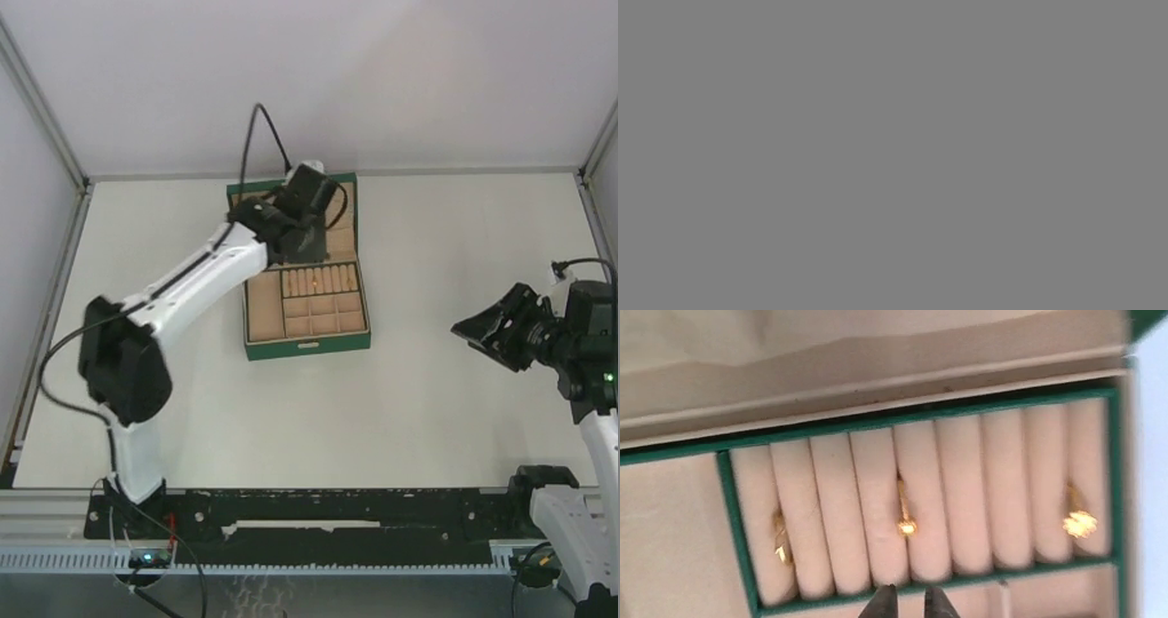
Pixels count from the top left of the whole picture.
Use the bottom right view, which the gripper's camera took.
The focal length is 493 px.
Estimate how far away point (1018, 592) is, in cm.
20.4
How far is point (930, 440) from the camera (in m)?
0.18
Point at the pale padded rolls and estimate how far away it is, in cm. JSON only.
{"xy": [829, 514], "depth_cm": 18.8}
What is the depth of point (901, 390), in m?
0.17
